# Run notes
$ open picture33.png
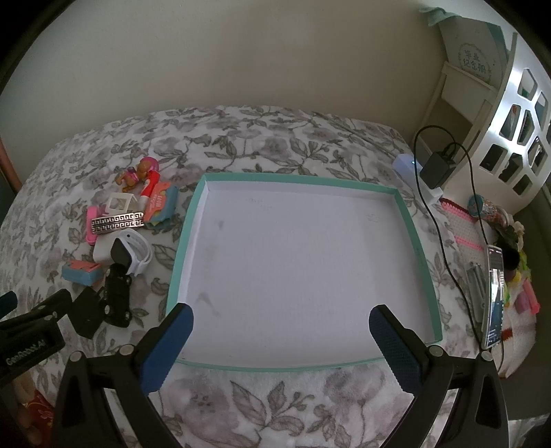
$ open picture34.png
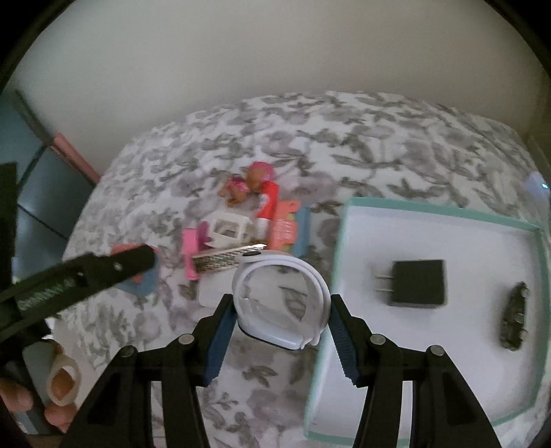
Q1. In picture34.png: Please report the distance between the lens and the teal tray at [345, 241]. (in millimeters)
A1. Close to 204 millimetres.

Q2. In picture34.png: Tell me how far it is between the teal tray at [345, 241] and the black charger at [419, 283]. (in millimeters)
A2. Estimated: 84 millimetres.

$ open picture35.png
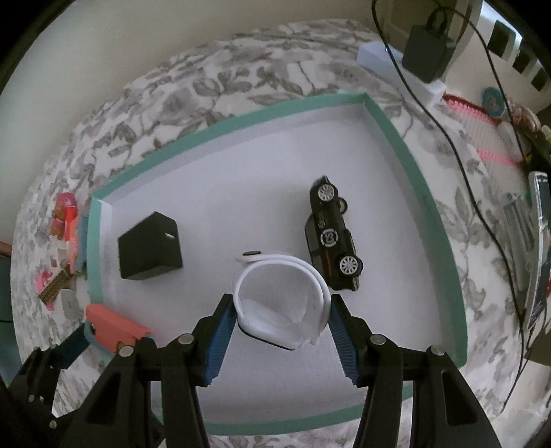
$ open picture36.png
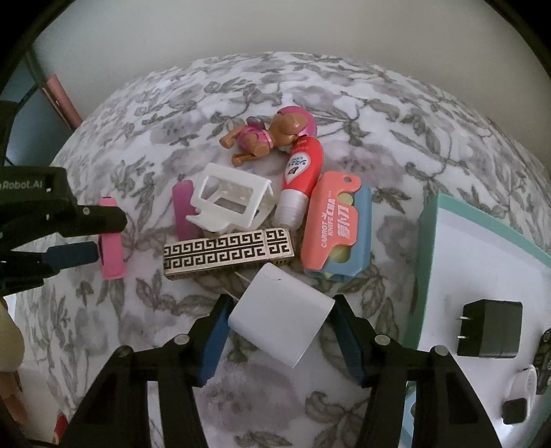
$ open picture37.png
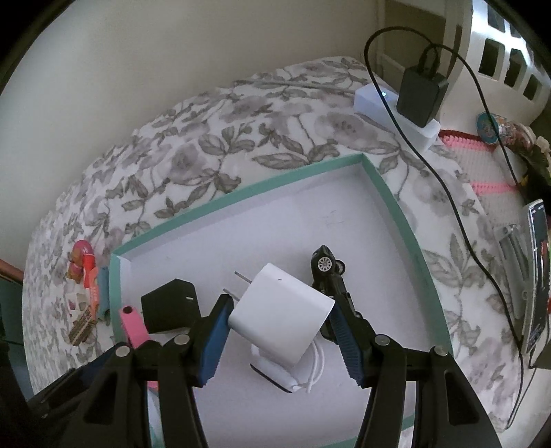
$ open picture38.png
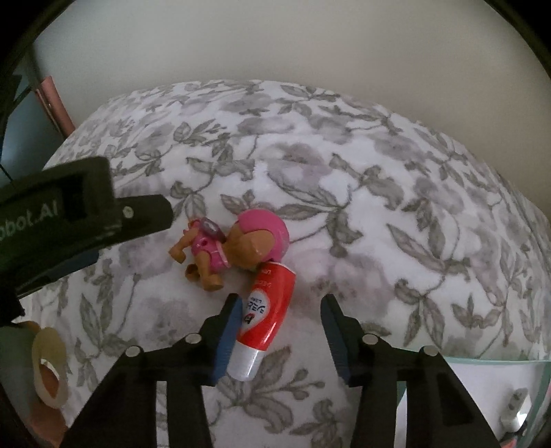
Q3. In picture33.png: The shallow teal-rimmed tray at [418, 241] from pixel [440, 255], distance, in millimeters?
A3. Just about 80 millimetres.

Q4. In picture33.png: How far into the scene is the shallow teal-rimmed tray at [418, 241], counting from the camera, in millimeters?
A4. Roughly 241 millimetres from the viewpoint.

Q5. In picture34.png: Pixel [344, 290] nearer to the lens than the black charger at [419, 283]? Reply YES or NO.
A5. NO

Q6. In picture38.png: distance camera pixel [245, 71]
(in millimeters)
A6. Looks like 301 millimetres.

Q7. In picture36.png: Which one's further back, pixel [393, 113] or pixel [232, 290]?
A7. Pixel [393, 113] is farther.

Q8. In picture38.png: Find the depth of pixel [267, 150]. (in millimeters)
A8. That's 199 millimetres.

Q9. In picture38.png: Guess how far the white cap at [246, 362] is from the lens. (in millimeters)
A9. 107 millimetres.

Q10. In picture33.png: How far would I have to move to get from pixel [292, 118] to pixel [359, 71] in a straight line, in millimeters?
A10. They're about 244 millimetres apart.

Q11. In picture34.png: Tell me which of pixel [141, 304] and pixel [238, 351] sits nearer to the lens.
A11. It's pixel [238, 351].

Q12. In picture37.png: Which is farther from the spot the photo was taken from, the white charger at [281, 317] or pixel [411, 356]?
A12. The white charger at [281, 317] is further.

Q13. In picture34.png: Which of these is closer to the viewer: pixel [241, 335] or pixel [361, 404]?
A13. Pixel [361, 404], by the look of it.

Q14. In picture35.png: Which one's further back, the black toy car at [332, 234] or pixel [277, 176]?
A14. That's pixel [277, 176].

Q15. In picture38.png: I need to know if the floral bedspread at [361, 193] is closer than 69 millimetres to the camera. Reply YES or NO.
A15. NO

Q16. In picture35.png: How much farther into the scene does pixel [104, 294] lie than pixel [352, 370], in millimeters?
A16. Pixel [104, 294] sits 84 millimetres further back.

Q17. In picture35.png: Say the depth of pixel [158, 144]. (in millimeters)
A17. Roughly 193 millimetres from the viewpoint.

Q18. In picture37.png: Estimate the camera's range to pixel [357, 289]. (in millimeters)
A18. It's roughly 161 millimetres from the lens.

